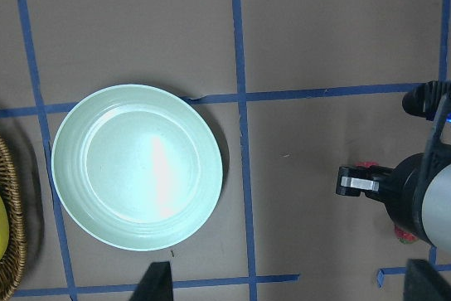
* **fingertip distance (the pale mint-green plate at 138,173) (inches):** 13.9
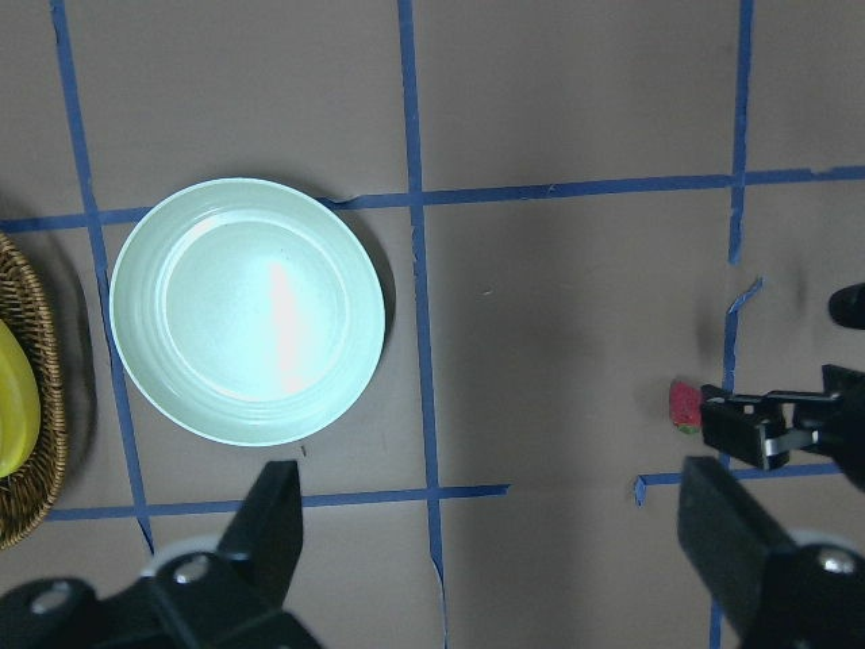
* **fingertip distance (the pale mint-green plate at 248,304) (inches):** 14.0
